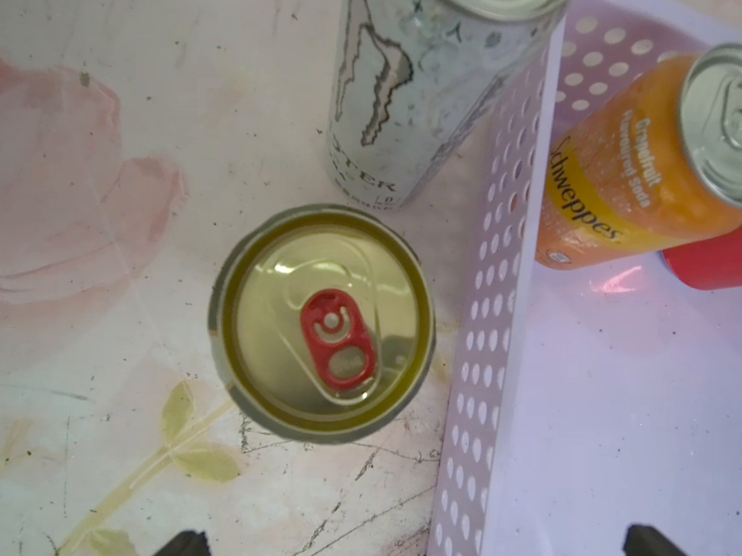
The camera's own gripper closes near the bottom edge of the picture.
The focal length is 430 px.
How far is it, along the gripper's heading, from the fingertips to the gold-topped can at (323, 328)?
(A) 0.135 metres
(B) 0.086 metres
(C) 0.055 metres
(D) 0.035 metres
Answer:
D
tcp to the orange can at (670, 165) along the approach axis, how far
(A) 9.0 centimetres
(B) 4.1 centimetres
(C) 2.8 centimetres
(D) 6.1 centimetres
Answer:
A
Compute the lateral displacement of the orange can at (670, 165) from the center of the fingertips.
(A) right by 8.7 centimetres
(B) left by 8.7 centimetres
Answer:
A
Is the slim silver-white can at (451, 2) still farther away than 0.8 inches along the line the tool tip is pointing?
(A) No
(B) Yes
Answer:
B
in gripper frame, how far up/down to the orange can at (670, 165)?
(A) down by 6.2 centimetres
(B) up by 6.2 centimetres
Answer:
B
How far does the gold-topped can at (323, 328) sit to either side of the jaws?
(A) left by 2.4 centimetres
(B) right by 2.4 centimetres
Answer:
A
